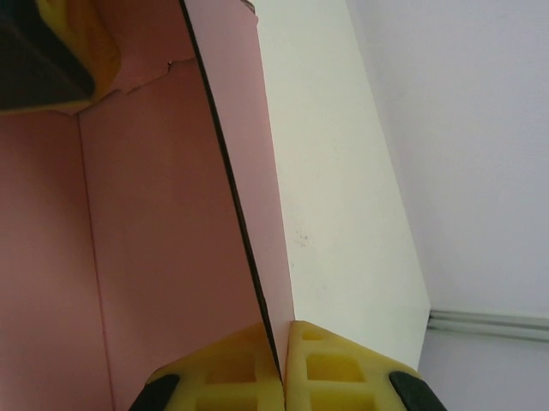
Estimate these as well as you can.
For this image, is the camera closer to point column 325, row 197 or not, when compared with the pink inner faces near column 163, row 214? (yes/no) no
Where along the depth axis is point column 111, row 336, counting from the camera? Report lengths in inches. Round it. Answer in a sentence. The camera sees point column 111, row 336 at a depth of 6 in.
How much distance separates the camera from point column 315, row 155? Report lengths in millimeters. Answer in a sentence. The depth of point column 315, row 155 is 320 mm.
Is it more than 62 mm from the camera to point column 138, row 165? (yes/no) yes
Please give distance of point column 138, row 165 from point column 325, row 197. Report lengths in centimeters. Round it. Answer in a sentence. The segment joining point column 138, row 165 and point column 325, row 197 has a length of 21 cm.
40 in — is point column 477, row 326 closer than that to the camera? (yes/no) yes
